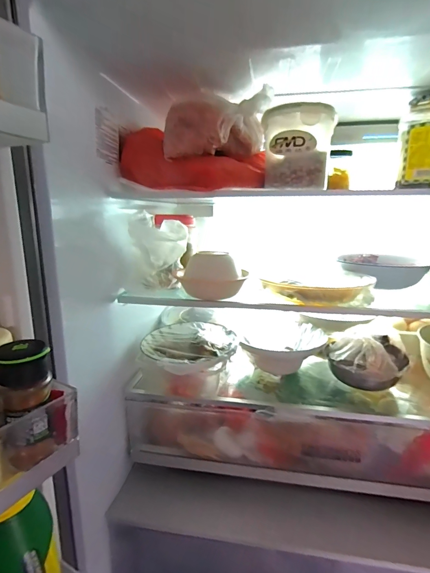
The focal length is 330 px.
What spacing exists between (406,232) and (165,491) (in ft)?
2.587

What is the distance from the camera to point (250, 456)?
0.583 m

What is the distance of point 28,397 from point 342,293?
40.6 cm

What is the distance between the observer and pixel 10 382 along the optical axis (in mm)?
265

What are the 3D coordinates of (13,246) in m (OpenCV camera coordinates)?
(-0.185, -0.036, 0.300)

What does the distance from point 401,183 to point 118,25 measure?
1.742ft

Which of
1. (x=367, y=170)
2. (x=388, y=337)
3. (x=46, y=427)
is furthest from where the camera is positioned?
(x=367, y=170)

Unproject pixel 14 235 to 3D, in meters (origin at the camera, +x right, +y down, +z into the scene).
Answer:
(-0.185, -0.047, 0.302)

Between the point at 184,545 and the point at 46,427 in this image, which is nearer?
the point at 46,427

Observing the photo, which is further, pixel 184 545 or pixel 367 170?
pixel 367 170

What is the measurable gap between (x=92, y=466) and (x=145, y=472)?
5.93 inches

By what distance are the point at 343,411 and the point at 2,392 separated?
0.494 metres

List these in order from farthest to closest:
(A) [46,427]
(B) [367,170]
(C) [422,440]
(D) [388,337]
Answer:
(B) [367,170] > (D) [388,337] > (C) [422,440] > (A) [46,427]

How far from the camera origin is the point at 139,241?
0.526 m

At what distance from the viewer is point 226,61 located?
25.83 inches

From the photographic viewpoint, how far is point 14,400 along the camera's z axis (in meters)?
0.265

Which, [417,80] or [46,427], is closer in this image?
[46,427]

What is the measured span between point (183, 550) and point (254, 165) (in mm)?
712

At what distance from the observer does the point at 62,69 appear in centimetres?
39.9

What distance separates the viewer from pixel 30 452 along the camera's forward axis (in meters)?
0.271

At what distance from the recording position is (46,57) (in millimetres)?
371

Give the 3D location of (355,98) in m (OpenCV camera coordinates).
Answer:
(0.278, -0.372, 0.645)

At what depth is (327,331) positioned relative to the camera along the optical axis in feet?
2.232
